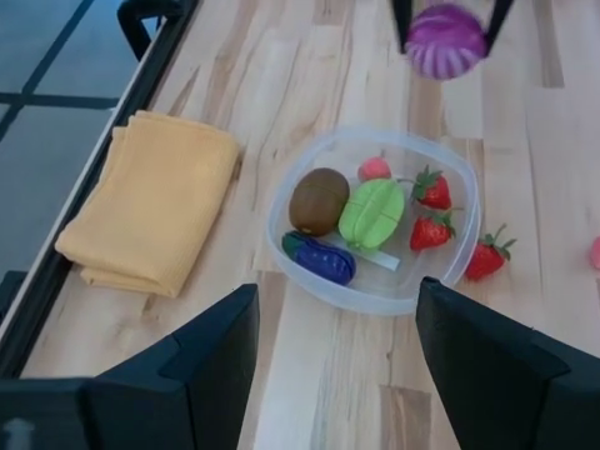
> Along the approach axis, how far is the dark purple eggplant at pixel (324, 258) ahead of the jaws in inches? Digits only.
9
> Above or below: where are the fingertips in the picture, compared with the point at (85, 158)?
Below
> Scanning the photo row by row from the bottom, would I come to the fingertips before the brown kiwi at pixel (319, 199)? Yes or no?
Yes
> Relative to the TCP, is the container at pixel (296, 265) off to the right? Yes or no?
No
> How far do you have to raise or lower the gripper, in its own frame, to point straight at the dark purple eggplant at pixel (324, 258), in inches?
down by 3
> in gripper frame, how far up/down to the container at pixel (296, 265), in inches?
down by 3
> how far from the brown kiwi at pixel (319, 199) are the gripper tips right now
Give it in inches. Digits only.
10
